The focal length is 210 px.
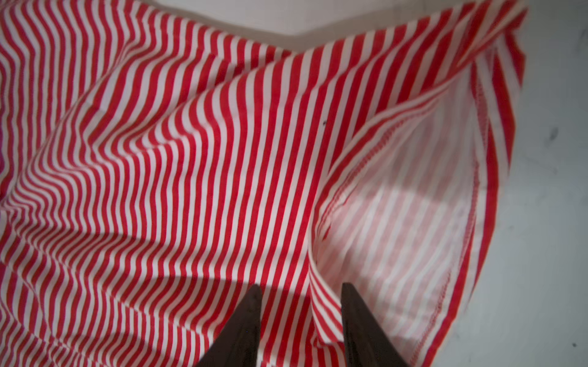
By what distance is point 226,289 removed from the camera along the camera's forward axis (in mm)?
168

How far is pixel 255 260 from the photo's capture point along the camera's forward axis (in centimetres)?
15.9

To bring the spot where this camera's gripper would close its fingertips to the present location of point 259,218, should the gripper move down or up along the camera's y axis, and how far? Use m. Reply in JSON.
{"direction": "up", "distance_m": 0.023}

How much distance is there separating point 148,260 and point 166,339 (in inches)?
3.06

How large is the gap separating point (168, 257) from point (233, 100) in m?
0.133

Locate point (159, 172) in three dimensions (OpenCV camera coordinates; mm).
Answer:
(-110, -5, 159)

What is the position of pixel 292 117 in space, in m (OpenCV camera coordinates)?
(-0.005, -0.038, 0.134)

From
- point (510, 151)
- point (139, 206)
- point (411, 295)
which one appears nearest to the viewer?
point (510, 151)

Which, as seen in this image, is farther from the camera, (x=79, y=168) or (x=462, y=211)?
(x=79, y=168)

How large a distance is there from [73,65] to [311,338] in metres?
0.263

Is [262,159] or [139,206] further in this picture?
[139,206]

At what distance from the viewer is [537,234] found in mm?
125

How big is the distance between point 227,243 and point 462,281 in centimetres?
16.9

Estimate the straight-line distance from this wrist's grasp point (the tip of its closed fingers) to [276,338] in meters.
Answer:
0.093

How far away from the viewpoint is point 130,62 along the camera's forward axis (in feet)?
0.476

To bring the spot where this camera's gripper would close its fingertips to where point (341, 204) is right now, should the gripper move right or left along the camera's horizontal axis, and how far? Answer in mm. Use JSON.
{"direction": "right", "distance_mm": 28}

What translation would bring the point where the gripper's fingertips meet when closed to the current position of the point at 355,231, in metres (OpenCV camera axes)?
(0.039, -0.016, 0.048)

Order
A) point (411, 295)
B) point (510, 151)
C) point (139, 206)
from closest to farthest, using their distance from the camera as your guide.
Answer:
point (510, 151) < point (411, 295) < point (139, 206)

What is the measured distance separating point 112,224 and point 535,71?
12.16 inches

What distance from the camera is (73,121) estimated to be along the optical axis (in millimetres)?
162

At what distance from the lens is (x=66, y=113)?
0.162 metres

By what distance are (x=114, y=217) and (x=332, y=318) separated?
0.635ft

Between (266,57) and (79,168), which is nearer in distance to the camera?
(266,57)

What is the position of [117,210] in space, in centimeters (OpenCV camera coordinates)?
(-15.4, 2.4, 17.2)

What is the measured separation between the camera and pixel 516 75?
4.29 inches

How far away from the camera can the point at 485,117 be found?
0.115 metres

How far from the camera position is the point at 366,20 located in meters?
0.116
